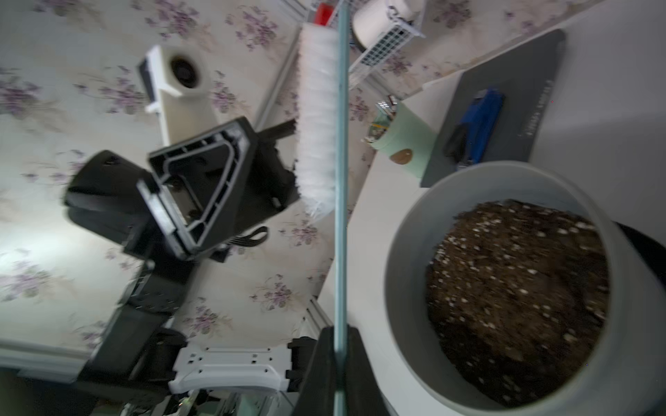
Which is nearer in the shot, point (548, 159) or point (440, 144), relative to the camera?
point (548, 159)

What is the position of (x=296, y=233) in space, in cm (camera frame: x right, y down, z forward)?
(-12.0, 8.0, 75.9)

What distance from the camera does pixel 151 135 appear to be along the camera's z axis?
61.8cm

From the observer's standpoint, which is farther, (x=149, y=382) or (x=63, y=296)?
(x=63, y=296)

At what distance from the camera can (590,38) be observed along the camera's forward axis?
34.0 cm

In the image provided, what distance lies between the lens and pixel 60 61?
0.54m

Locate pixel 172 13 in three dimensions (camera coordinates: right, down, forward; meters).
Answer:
(-0.425, -0.475, 0.611)

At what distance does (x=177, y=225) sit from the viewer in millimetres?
146

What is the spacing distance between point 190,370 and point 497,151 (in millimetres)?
590

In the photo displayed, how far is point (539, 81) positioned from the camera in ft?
1.16

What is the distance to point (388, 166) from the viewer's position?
0.66 meters

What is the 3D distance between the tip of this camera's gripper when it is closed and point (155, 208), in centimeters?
13.5

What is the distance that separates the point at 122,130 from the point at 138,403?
57.7cm

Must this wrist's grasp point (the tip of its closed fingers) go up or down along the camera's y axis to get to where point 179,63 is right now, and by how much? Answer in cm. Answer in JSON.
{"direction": "up", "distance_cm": 14.8}

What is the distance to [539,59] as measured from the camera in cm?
35.6

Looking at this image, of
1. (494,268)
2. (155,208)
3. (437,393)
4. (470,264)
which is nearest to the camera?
(155,208)

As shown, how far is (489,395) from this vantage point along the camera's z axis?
0.21 metres

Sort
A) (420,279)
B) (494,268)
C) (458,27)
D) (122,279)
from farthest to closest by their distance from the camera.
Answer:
(122,279)
(458,27)
(420,279)
(494,268)

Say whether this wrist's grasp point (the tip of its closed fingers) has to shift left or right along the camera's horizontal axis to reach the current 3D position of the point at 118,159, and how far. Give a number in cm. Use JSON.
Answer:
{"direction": "left", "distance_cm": 17.9}

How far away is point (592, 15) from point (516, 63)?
100 mm

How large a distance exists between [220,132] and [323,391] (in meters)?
0.14

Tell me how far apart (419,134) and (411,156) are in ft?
0.15

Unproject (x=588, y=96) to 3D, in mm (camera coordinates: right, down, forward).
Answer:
(345, -140, 315)

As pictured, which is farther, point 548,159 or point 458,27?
point 458,27

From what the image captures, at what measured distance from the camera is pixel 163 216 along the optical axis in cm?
14.7

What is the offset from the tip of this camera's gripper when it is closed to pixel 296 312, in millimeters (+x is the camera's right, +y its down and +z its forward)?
(-127, 278, 685)

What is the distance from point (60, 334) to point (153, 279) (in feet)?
2.17
